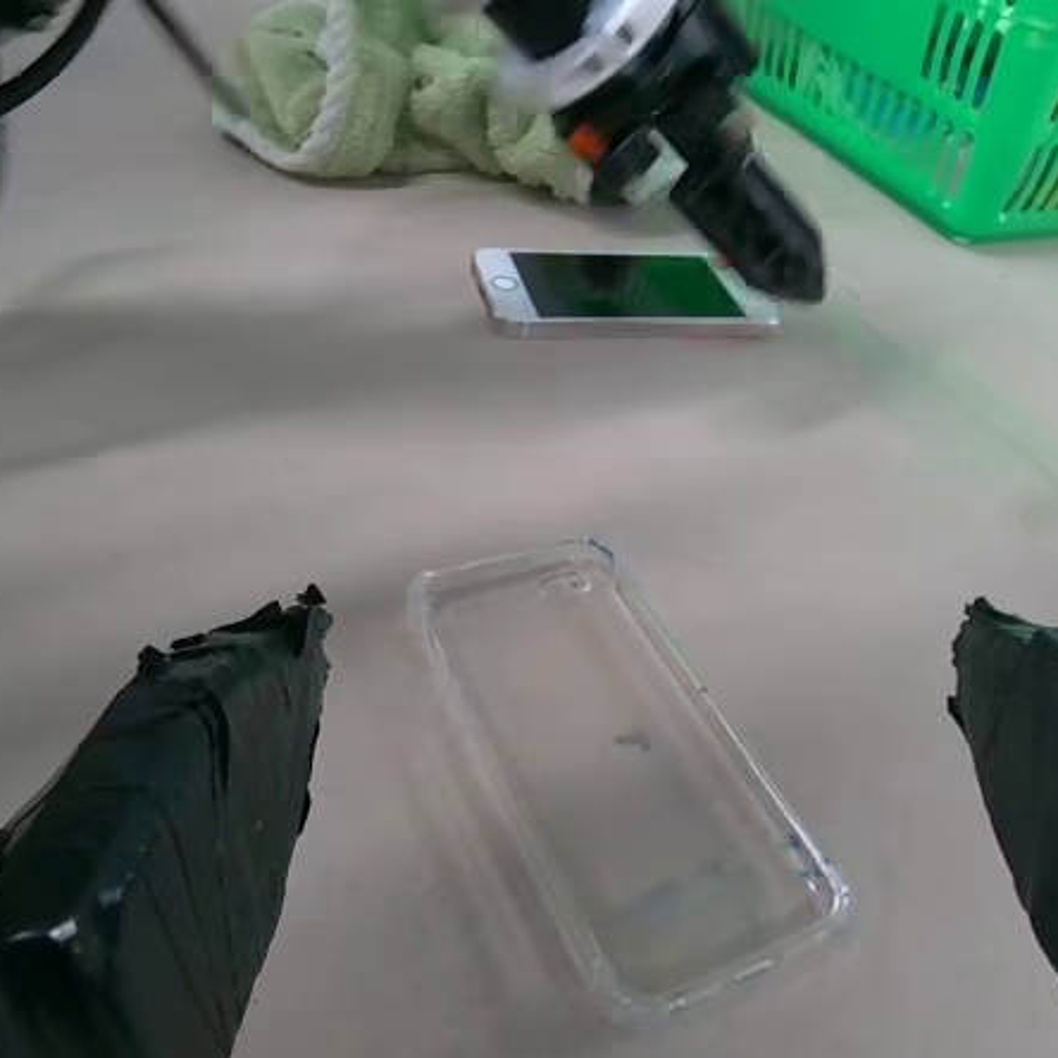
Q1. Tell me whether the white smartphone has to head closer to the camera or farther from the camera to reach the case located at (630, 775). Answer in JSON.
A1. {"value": "closer"}

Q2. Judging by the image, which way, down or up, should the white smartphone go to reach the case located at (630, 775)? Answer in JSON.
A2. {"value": "down"}

